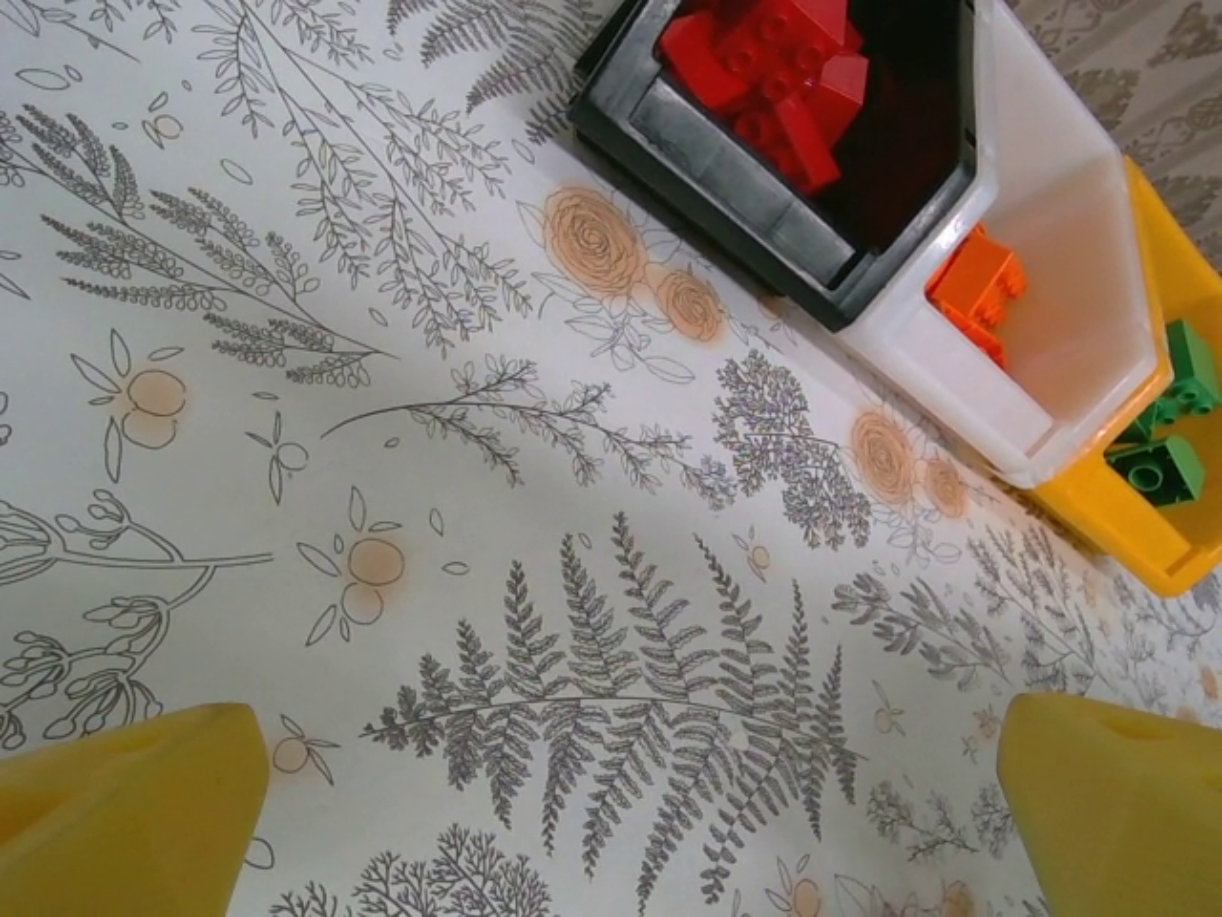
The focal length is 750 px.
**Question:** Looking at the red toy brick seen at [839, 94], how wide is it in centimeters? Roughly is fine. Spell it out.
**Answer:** two centimetres

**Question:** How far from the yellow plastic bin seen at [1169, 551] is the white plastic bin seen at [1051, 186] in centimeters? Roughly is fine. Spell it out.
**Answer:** nineteen centimetres

